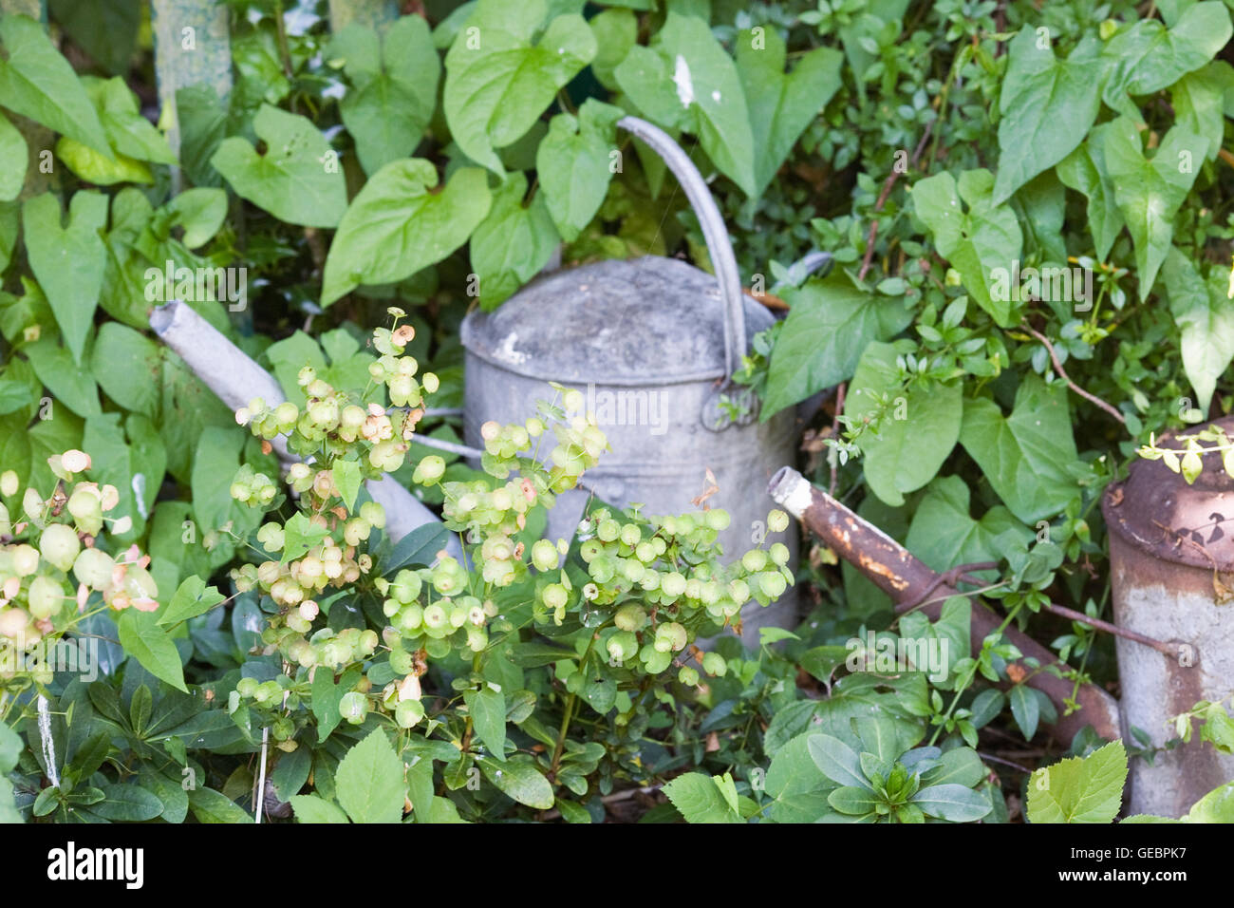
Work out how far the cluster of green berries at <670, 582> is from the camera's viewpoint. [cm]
~106 centimeters

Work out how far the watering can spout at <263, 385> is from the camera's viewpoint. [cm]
~139 centimeters

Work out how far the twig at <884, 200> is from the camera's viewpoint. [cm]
~149 centimeters

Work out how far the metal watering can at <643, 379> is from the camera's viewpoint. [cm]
~141 centimeters

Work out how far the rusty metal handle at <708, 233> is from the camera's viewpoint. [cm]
~139 centimeters

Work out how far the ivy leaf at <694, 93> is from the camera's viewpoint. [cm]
~145 centimeters

